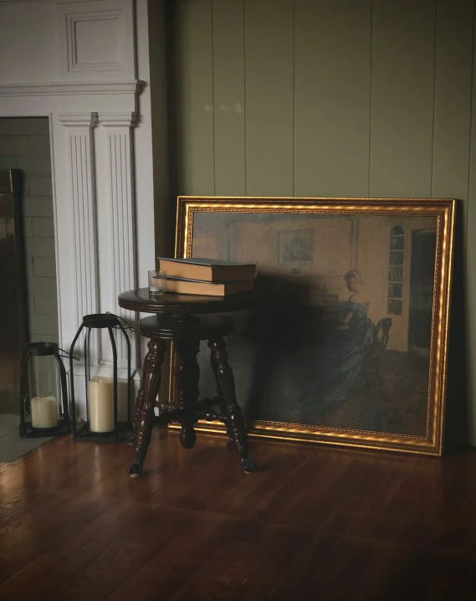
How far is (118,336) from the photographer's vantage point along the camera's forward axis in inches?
145

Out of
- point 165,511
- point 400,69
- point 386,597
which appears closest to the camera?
point 386,597

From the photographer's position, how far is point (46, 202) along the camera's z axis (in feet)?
12.4

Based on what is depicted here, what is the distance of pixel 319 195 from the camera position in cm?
348

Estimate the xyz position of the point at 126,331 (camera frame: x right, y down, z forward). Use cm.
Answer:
(-54, 15, 370)

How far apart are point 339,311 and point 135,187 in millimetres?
1114

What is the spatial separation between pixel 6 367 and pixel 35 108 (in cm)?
130

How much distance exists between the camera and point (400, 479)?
306cm

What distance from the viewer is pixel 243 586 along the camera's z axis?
89.4 inches

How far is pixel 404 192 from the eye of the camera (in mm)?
3354

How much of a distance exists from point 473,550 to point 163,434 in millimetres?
1589

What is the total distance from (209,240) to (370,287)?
783mm

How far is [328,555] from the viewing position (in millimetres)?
2453

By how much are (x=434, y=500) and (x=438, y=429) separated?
0.48 m

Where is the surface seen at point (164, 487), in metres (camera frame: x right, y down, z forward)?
(-0.29, 0.73, 2.99)

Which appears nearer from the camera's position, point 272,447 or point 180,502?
point 180,502

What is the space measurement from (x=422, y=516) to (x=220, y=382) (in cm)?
96

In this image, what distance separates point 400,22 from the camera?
10.6 ft

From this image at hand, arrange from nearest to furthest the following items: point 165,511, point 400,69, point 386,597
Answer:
point 386,597 → point 165,511 → point 400,69

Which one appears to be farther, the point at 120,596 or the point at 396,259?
the point at 396,259

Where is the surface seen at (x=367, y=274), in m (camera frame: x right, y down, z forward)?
(0.57, -0.11, 3.38)

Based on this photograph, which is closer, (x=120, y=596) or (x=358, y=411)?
(x=120, y=596)

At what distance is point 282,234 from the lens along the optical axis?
3.49 meters
